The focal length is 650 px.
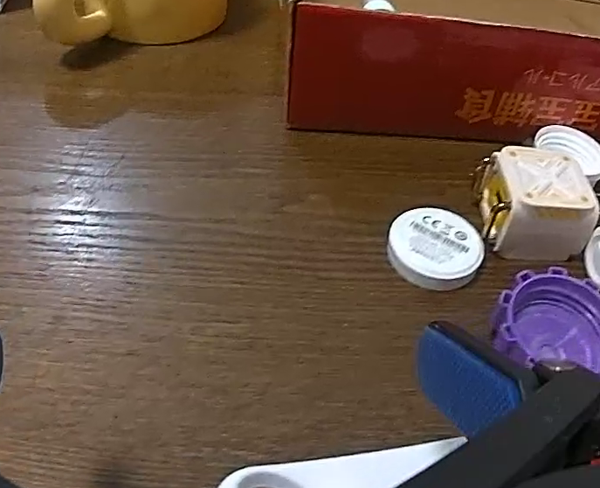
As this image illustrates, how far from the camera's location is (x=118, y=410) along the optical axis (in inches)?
8.24

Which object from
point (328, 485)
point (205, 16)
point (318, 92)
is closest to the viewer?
point (328, 485)

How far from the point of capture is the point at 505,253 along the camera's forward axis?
275 mm

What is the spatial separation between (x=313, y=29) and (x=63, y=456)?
20.8cm

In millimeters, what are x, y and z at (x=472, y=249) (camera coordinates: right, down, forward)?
(72, 3, 267)

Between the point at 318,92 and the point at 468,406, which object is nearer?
the point at 468,406

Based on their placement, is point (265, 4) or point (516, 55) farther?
point (265, 4)

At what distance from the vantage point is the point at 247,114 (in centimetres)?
33.9

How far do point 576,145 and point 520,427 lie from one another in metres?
0.272

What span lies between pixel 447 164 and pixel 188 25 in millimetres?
180

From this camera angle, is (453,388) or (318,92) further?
(318,92)

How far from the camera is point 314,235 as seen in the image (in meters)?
0.279

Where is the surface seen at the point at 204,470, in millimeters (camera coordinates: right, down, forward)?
(-28, 72, 198)

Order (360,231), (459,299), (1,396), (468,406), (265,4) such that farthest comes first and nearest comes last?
(265,4) > (360,231) > (459,299) > (1,396) > (468,406)

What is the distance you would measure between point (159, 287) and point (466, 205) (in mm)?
147

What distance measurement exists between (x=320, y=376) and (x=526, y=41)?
0.185 metres

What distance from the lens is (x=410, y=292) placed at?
0.261m

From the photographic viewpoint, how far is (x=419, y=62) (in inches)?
11.78

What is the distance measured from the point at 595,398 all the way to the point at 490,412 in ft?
0.081

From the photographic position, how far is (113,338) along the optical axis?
9.04 inches

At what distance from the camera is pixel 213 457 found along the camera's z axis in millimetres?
202

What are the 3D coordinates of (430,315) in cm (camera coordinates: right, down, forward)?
(5.1, 2.8, 25.4)

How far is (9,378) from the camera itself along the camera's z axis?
0.211 m
